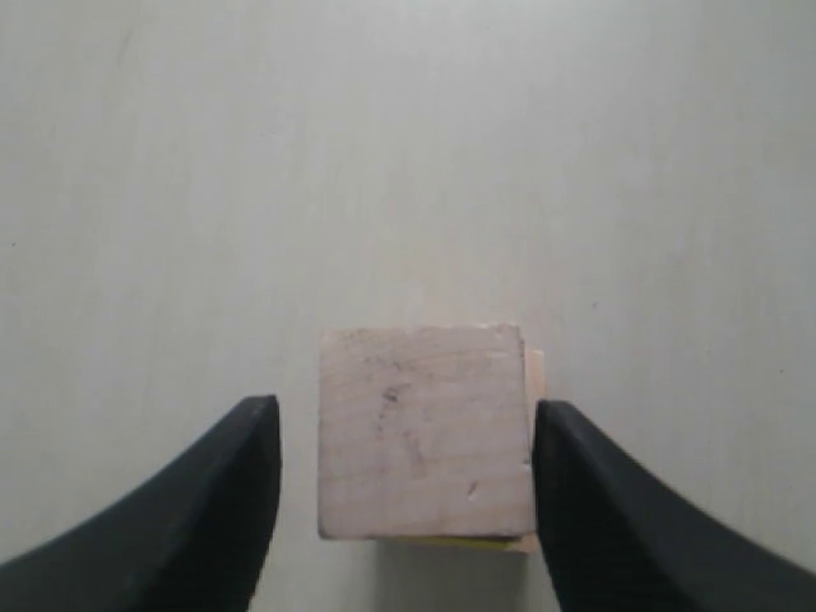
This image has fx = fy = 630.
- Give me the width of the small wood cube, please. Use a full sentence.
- The small wood cube has a width of 40mm.
